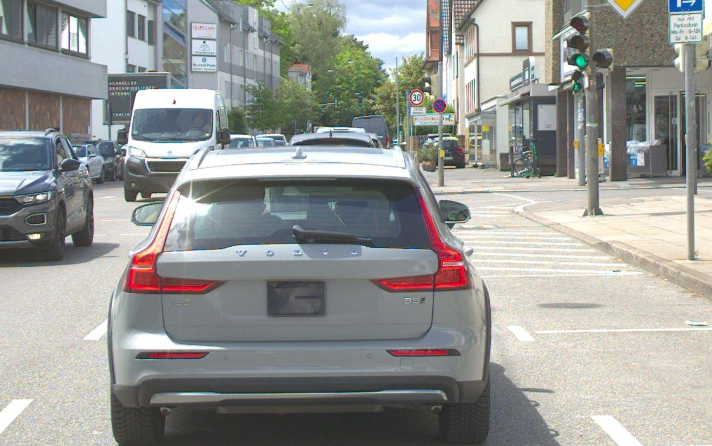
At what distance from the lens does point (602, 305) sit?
53.4 ft

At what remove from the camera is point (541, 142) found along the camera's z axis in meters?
66.8

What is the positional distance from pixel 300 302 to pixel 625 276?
11501mm

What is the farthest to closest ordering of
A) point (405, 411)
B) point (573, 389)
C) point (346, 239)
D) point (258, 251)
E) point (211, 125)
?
point (211, 125) > point (573, 389) > point (346, 239) > point (258, 251) > point (405, 411)

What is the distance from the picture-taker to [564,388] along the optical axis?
11.2 meters

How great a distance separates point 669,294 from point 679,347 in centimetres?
411

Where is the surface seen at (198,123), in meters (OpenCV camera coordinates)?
(-3.58, -2.24, 41.48)

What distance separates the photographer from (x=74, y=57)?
73.7 m

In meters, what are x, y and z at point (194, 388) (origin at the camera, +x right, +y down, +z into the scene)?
(-0.70, 0.71, 7.95)

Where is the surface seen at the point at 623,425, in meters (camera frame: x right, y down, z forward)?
(1.43, 1.07, 9.76)

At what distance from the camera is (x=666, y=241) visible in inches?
876

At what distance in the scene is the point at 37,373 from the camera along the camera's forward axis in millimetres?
11957

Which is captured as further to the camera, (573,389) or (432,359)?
(573,389)

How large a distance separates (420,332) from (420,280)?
0.23 m

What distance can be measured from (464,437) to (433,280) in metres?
0.96

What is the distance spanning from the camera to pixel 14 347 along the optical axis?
44.1ft

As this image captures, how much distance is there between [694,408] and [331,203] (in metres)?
2.44

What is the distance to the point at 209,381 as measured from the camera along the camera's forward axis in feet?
26.1

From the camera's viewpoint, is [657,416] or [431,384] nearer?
[431,384]

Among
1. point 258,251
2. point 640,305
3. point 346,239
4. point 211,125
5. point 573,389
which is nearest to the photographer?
point 258,251

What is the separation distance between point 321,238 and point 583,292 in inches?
314

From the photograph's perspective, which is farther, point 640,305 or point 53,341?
point 640,305

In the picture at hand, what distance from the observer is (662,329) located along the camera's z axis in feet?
47.1
